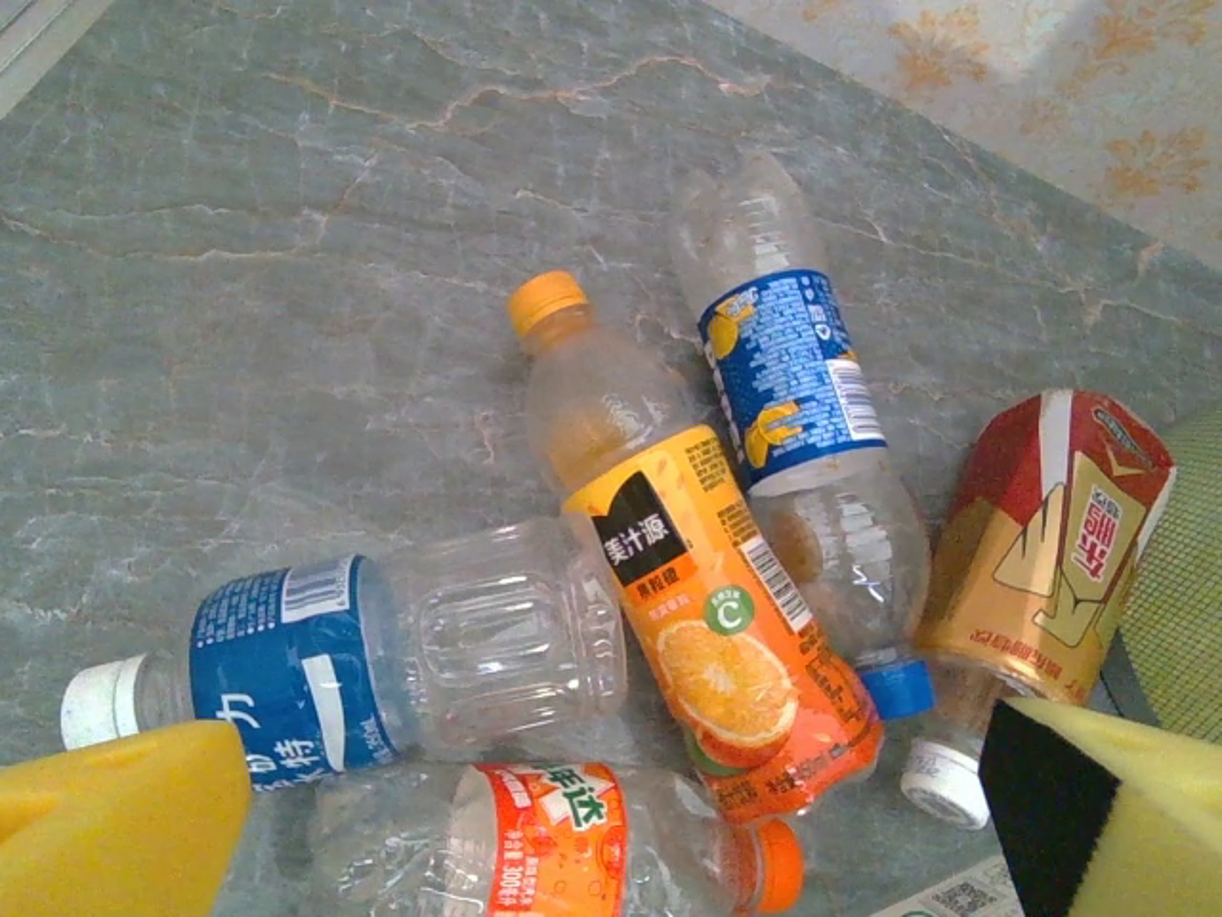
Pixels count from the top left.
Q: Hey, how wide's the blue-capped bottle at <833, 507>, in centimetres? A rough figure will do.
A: Roughly 5 centimetres.
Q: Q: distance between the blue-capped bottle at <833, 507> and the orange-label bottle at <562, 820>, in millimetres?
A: The distance is about 143 millimetres.
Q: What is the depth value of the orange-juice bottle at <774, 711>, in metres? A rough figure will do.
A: The camera is 0.24 metres from the orange-juice bottle at <774, 711>.
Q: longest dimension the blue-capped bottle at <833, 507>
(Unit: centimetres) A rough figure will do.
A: I make the blue-capped bottle at <833, 507> about 22 centimetres.
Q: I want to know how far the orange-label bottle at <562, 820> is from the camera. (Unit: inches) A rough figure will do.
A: I'd say 8 inches.
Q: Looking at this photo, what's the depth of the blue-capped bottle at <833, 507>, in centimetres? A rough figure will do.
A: 28 centimetres from the camera.
